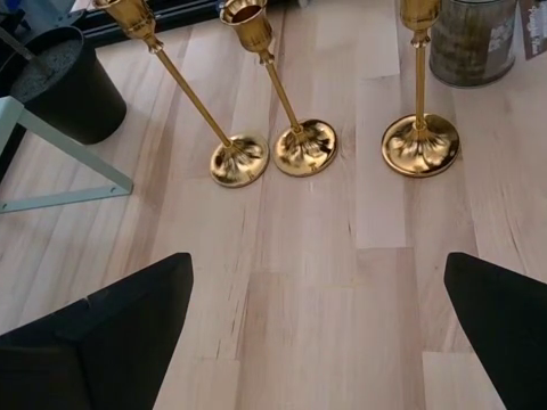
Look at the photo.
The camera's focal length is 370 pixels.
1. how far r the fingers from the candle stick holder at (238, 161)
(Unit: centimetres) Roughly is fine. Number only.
28
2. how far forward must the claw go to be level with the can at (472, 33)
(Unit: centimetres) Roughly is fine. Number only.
24
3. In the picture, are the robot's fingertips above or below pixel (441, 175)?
Below.
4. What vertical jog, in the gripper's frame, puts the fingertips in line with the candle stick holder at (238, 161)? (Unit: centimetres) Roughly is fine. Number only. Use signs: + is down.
3
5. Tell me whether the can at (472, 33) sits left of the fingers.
Nope.
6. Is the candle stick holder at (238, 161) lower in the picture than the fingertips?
Nope.
